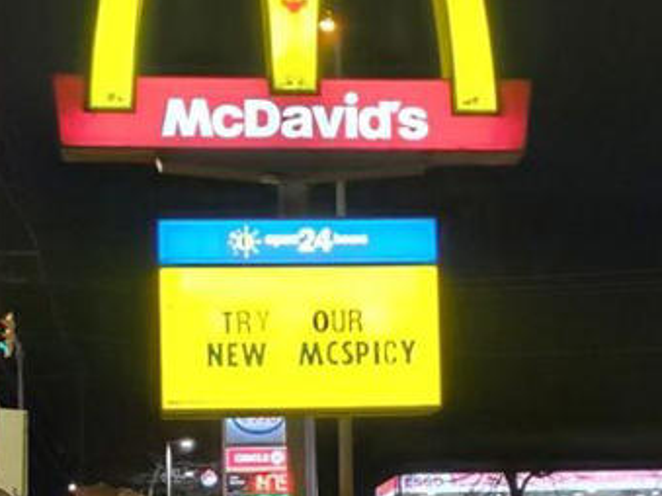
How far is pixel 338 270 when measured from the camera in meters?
15.0

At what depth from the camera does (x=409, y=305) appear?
1513cm

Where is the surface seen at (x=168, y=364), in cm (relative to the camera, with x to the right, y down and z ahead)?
(-145, 104, 1482)

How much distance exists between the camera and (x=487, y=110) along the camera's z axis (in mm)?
15624

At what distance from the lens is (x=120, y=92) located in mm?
15052

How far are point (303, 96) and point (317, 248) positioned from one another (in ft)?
4.79

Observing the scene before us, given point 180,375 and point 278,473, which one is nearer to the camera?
point 180,375

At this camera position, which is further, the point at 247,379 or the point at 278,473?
the point at 278,473

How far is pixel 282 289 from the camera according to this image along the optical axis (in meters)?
15.0

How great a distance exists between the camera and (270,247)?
15.0 meters

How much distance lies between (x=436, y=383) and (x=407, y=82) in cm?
284

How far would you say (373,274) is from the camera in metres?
15.1

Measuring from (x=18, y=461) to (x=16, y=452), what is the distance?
0.57 feet

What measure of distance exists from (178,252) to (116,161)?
125 centimetres

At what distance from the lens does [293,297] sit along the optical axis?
15043 millimetres

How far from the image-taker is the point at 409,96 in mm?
15597

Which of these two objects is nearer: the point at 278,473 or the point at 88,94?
the point at 88,94

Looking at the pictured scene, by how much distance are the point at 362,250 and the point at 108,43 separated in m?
3.02

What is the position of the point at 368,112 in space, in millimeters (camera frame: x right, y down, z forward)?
(350, -1282, 15499)

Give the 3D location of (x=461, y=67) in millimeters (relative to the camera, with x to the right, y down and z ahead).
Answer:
(1240, -1713, 15548)

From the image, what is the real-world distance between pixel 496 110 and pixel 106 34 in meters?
3.76
